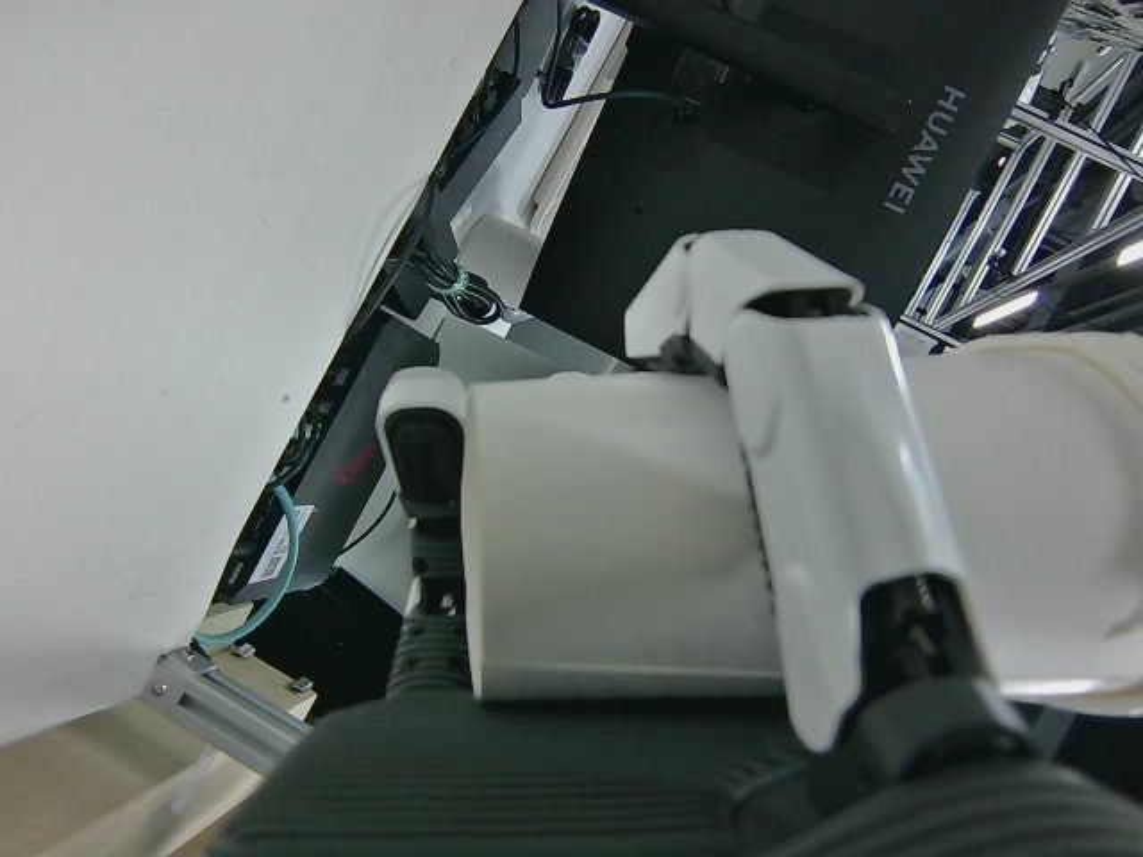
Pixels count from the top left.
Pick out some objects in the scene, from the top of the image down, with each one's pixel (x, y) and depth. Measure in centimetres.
1. black cable bundle: [547, 88]; 86.2 cm
2. black cable bundle: [486, 118]; 72.1 cm
3. black cable bundle: [467, 295]; 71.2 cm
4. teal cable: [281, 493]; 61.9 cm
5. metal frame: [188, 688]; 51.0 cm

